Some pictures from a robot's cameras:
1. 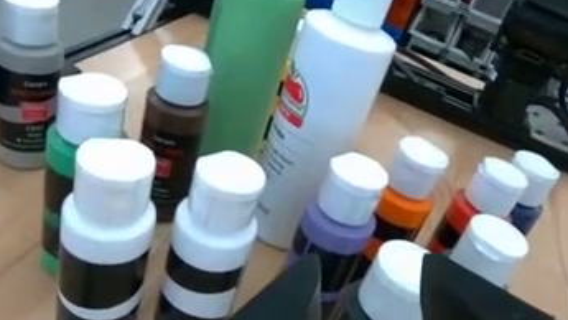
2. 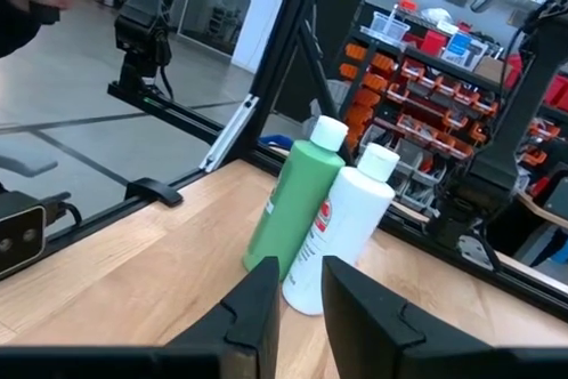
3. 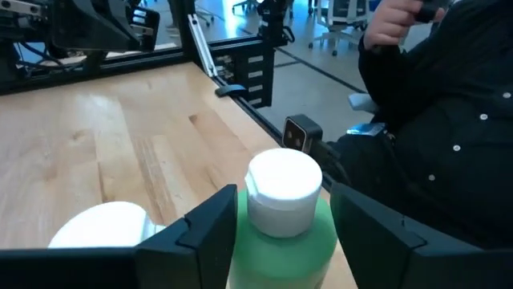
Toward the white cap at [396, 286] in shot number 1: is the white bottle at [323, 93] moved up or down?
down
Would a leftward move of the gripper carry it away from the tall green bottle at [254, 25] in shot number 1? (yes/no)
no
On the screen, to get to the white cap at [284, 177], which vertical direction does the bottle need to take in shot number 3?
up
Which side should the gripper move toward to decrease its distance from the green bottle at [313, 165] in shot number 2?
right
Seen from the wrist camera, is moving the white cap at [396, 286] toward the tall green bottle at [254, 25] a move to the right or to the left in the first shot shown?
left
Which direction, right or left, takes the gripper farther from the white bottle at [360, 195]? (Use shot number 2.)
left
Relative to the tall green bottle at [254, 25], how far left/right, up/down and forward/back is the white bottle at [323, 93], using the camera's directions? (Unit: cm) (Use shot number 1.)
right 3.8, down 4.1 and back 2.1
